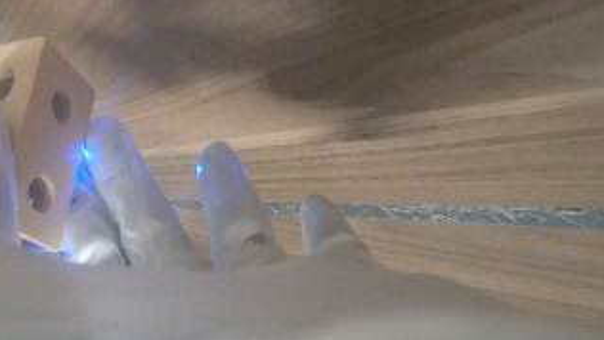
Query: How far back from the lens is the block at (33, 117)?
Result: 11 cm
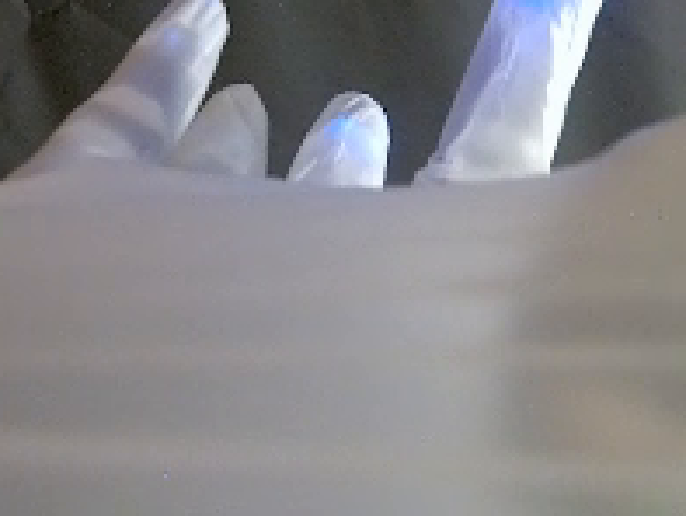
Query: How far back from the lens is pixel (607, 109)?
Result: 60 cm
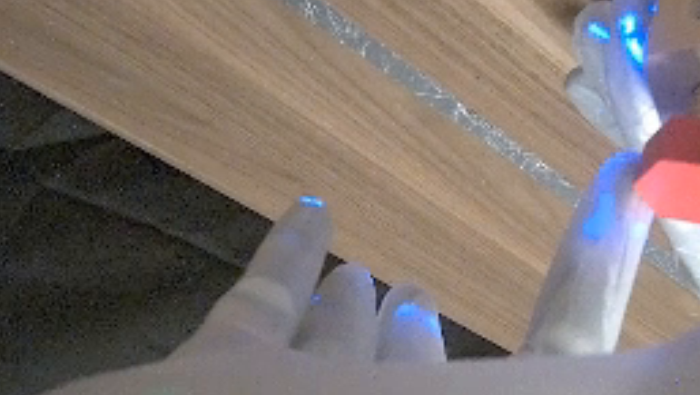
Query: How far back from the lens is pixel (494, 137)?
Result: 40 cm
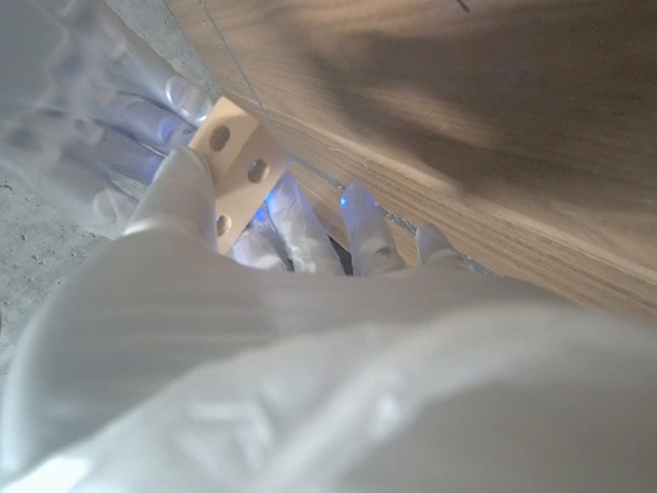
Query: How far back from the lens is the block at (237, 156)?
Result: 12 cm
